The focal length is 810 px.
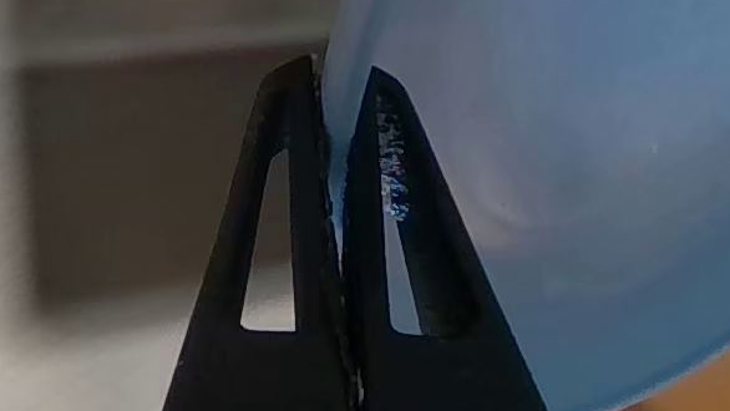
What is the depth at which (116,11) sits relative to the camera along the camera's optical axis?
22.2 centimetres

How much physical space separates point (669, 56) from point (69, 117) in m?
0.17

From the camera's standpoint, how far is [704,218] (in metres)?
0.22

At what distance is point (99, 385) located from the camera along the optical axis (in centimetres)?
28.9

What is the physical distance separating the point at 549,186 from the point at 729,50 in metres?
0.06

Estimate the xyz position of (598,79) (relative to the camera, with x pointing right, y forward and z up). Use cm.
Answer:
(5.2, 19.2, 2.9)

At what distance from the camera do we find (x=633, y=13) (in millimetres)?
187

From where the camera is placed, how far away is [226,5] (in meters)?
0.24

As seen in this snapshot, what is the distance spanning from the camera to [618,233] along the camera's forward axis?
0.21 metres

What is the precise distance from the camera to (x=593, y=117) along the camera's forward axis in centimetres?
19.7

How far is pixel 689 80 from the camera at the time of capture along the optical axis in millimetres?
208

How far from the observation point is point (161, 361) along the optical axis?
11.81 inches

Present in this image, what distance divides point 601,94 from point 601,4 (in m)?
0.02

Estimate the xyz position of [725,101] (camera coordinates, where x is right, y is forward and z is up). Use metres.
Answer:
(0.090, 0.217, 0.027)

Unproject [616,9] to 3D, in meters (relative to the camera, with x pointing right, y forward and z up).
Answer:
(0.054, 0.183, 0.043)
